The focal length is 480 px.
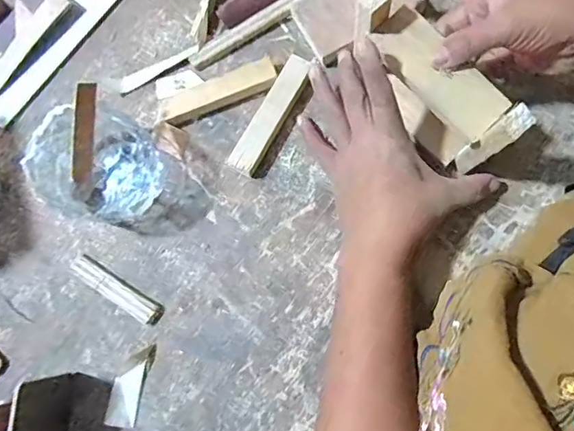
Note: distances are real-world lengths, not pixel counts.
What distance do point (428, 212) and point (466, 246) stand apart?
60mm

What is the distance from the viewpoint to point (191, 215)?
41.5 cm

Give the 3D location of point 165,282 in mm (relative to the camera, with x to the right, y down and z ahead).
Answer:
(-97, 54, 408)

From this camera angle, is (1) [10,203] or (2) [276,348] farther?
(1) [10,203]

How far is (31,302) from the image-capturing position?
0.425 m

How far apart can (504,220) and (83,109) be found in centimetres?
34.1

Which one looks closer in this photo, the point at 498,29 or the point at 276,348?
the point at 498,29

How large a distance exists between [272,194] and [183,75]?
136 millimetres

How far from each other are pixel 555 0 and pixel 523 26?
2.7cm

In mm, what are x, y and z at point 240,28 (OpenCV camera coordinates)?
(-40, -167, 424)

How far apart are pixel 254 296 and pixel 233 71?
19.2 centimetres

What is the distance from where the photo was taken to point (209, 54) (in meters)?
0.428

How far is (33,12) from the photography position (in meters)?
0.448

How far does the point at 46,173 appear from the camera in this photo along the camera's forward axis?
403 millimetres

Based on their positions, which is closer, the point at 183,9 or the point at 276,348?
the point at 276,348

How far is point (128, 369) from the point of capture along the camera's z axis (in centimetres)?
40.1

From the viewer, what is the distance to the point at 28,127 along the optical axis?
17.70 inches

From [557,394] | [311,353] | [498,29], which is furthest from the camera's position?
[311,353]

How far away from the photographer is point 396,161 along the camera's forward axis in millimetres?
346

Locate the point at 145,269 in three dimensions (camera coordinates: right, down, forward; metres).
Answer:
(-0.114, 0.043, 0.412)

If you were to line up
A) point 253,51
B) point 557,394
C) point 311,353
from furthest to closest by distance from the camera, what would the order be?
1. point 253,51
2. point 311,353
3. point 557,394

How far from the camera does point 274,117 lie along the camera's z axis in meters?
0.406

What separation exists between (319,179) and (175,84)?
6.11 inches
